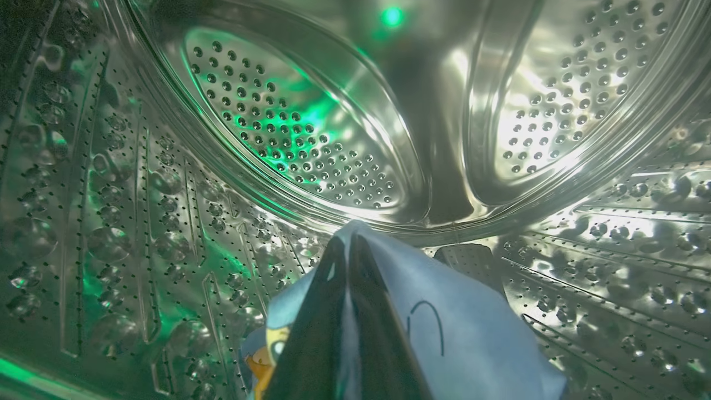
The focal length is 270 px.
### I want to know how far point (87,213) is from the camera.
0.196 metres

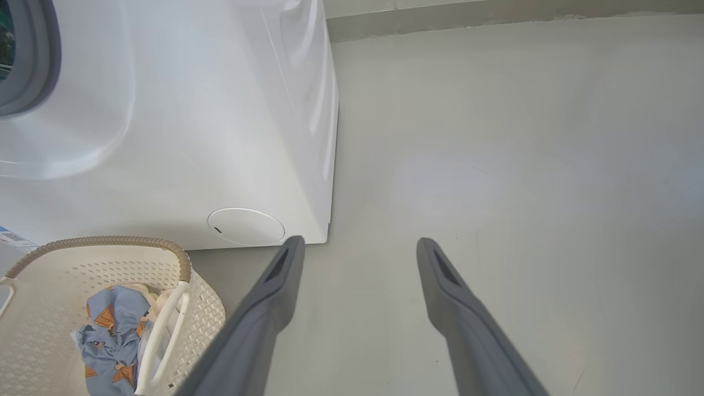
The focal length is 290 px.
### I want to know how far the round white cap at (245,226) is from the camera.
0.413 metres

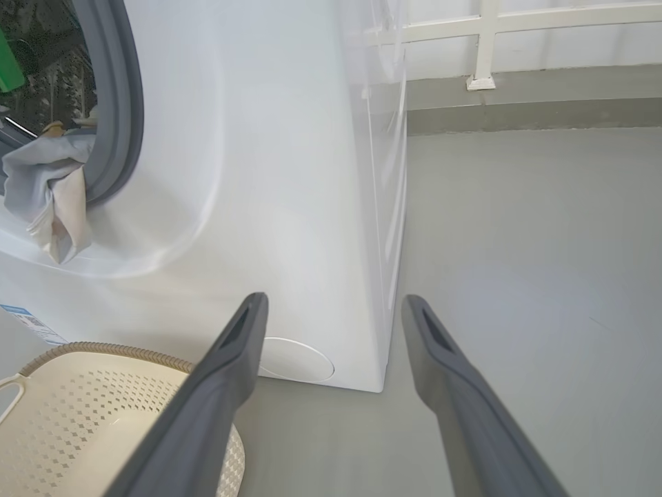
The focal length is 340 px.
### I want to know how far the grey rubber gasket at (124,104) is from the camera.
0.220 metres

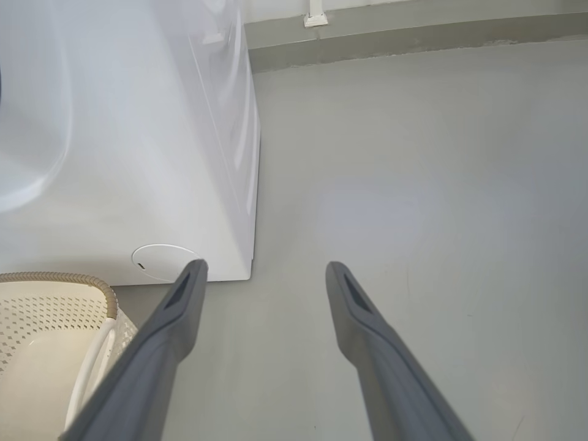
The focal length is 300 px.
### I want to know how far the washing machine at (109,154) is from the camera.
0.255 metres

